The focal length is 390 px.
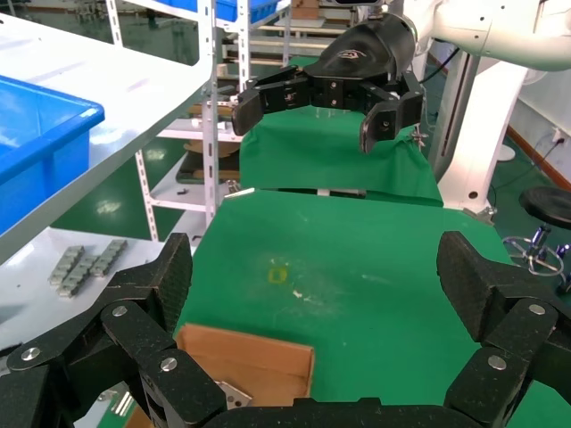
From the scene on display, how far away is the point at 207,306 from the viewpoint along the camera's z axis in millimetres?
604

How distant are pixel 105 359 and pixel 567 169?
320.5 cm

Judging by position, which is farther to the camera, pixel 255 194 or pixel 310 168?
pixel 310 168

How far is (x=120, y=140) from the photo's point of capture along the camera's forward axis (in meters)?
0.444

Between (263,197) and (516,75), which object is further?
(516,75)

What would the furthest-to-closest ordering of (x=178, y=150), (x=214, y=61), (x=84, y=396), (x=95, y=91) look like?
1. (x=178, y=150)
2. (x=214, y=61)
3. (x=95, y=91)
4. (x=84, y=396)

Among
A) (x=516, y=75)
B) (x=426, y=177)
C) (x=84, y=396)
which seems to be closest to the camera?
(x=84, y=396)

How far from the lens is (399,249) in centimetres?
74.8

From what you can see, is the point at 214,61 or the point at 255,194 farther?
the point at 255,194

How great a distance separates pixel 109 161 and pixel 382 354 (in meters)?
0.435

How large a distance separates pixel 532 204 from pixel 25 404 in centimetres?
194.8

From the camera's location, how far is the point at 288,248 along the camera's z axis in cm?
73.6

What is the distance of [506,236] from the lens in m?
2.214

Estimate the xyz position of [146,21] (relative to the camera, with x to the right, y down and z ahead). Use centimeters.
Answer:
(-194.2, -269.3, 543.7)

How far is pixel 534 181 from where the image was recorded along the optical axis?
9.145ft

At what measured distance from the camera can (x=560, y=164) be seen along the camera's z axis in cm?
268.2

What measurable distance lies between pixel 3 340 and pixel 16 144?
1.505 feet

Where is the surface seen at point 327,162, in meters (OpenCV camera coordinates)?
(0.148, -0.179, 1.364)

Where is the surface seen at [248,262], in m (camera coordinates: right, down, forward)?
(-0.066, 0.087, 0.694)

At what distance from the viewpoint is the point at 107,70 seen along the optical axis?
633 mm

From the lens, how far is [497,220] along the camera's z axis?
2.352 m

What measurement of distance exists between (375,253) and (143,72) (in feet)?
1.708

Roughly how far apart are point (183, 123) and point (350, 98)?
4.317 feet
